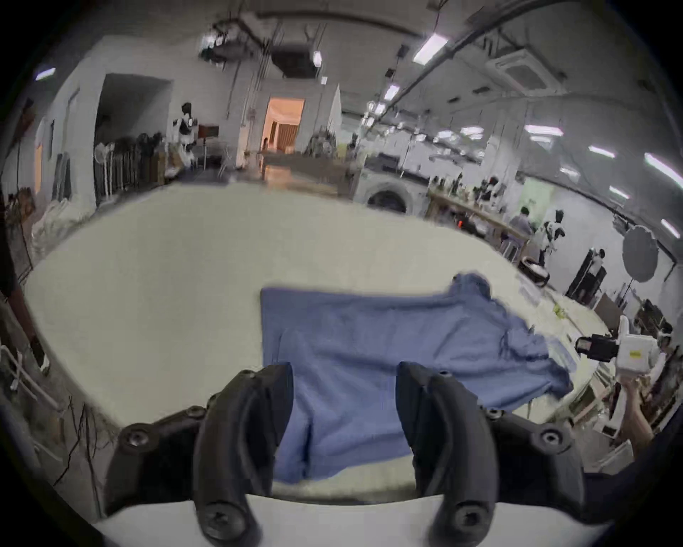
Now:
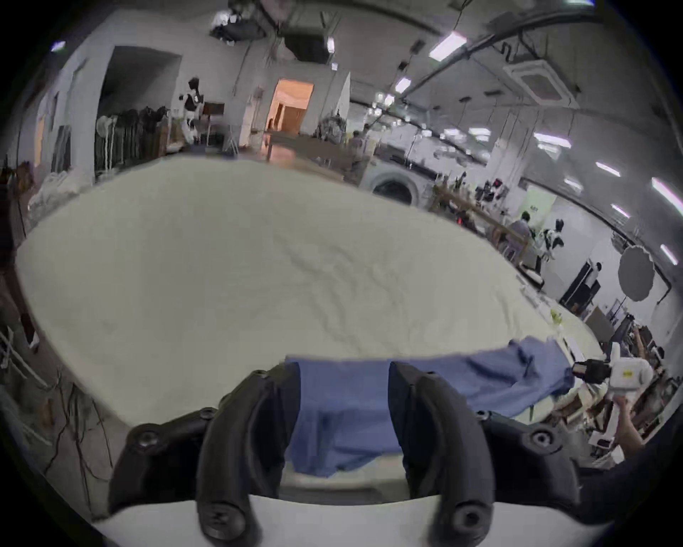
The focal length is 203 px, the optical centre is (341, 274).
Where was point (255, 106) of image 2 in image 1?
[249, 126]
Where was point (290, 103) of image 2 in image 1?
[283, 120]
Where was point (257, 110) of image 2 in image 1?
[251, 130]
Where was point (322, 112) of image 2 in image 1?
[314, 127]
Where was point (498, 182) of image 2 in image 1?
[495, 179]
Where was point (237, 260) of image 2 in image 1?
[225, 287]
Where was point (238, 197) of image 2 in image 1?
[228, 225]
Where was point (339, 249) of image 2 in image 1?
[324, 268]
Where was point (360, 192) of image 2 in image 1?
[354, 205]
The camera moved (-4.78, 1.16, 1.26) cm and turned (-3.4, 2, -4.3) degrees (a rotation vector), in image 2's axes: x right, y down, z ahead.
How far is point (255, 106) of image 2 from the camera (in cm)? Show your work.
In image 1: (249, 126)
Lens distortion: too large to triangulate
Depth by eye ~ 431.2 cm
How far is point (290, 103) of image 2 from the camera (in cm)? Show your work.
In image 1: (283, 120)
Lens distortion: too large to triangulate
Depth by eye ~ 465.6 cm
